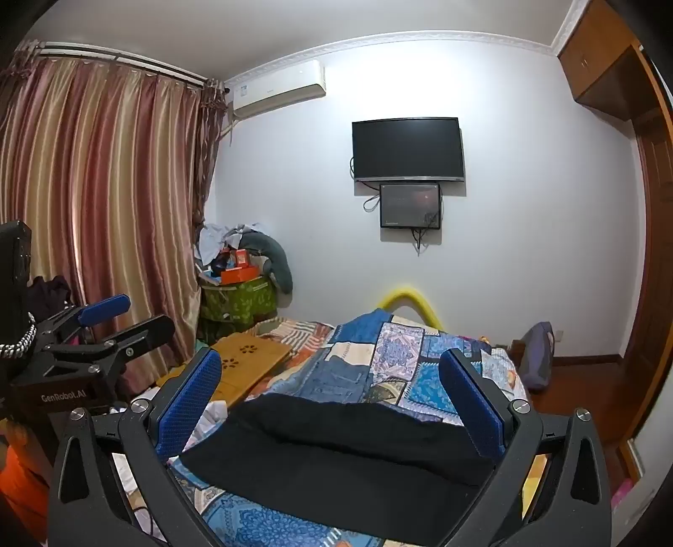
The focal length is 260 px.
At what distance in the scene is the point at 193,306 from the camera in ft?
5.635

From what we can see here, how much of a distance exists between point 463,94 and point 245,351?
199.0cm

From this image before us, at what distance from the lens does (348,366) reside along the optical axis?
81.8 cm

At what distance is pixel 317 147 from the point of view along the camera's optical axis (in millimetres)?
1735

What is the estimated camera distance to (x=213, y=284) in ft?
5.694

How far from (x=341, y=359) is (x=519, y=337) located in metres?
1.445

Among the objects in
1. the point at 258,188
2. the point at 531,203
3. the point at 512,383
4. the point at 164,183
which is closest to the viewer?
the point at 512,383

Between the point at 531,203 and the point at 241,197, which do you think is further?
the point at 241,197

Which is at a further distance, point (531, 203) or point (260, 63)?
point (260, 63)

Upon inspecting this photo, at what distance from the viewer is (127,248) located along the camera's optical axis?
4.188 feet

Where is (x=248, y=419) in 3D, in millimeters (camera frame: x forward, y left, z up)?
(510, 188, -319)

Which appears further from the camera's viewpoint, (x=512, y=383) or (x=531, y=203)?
(x=531, y=203)

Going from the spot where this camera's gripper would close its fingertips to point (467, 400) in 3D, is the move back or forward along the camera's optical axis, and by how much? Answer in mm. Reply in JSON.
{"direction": "back", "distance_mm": 36}

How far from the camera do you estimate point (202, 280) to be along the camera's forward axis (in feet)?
5.808

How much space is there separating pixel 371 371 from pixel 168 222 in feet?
5.557

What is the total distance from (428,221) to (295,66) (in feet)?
5.147

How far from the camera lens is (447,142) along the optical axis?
1.323m

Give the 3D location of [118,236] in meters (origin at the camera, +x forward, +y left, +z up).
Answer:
(1.209, 1.334, 0.276)

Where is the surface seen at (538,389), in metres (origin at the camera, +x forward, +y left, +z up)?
(1.145, -1.327, -0.698)

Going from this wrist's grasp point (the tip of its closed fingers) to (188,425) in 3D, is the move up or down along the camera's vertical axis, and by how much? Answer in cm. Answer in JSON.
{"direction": "down", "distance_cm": 2.6}

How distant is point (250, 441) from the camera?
44.2 cm

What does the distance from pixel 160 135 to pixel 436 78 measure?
2.056 m

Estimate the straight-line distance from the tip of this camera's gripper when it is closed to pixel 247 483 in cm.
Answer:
37.9

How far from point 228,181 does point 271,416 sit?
214.1cm

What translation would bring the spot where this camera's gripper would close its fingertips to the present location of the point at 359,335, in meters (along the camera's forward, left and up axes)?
(0.860, -0.113, -0.178)

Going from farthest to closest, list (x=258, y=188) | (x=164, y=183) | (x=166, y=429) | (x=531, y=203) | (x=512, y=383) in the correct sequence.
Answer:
(x=258, y=188)
(x=164, y=183)
(x=531, y=203)
(x=512, y=383)
(x=166, y=429)

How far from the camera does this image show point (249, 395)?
0.800 meters
